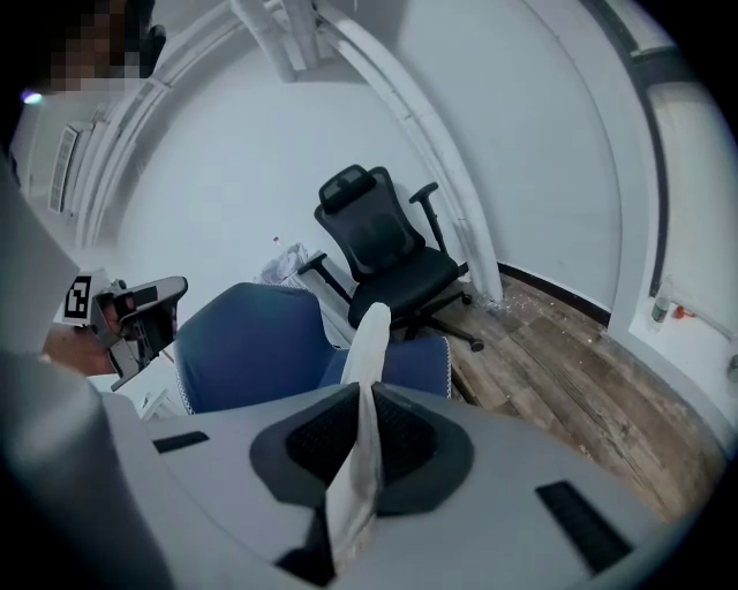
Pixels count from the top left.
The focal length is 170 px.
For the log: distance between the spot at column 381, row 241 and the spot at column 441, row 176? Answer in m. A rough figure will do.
0.47
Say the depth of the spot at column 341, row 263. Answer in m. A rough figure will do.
1.19
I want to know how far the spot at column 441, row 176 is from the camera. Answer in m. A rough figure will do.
0.72
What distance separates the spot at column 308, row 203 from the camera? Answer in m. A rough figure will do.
1.02
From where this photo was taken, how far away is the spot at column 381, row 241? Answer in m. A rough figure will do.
0.98
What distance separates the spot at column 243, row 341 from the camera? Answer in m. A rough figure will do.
0.38
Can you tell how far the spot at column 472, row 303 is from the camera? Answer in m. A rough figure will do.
0.98
